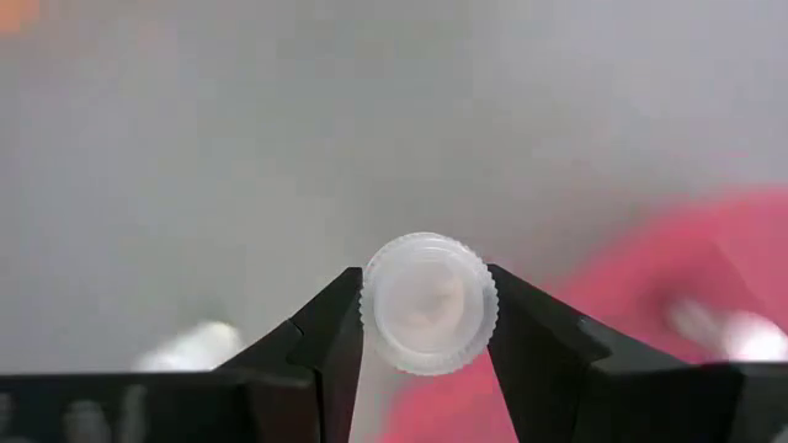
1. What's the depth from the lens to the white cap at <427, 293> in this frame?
8.4 cm from the camera.
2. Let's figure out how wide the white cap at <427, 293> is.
About 3.1 cm, judging by the image.
